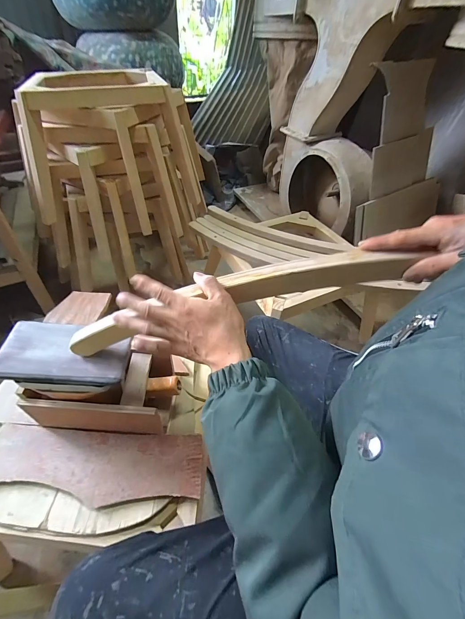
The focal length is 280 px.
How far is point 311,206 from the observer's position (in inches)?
64.85

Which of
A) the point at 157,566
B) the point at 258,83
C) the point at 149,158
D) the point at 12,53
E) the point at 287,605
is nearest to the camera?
the point at 287,605

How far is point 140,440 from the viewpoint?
0.551m

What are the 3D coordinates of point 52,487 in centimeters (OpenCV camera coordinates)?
(-32.9, 31.5, 50.1)

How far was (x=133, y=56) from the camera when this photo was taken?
1.321 meters

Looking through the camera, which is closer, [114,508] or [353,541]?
[353,541]

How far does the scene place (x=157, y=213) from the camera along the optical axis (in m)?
1.085

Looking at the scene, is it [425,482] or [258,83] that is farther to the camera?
[258,83]

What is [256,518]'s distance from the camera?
0.244 m

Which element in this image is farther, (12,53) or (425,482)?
(12,53)

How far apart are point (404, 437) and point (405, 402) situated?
17 millimetres

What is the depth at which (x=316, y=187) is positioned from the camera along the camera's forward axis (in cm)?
150.7

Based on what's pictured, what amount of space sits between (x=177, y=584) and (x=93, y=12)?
2140mm

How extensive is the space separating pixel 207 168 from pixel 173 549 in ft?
6.387

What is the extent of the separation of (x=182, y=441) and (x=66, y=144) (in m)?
0.979

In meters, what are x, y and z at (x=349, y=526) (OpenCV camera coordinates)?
(0.052, 0.097, 0.139)

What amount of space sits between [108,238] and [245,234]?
0.566 meters

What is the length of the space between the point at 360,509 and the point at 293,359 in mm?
486

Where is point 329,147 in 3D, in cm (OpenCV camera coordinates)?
(41.5, -72.3, 118.6)

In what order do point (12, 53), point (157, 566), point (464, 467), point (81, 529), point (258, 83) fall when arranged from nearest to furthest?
point (464, 467) → point (157, 566) → point (81, 529) → point (12, 53) → point (258, 83)

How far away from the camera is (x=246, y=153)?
2.187 metres

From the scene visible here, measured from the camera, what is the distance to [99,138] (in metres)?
0.833

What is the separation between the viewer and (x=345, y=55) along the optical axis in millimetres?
985
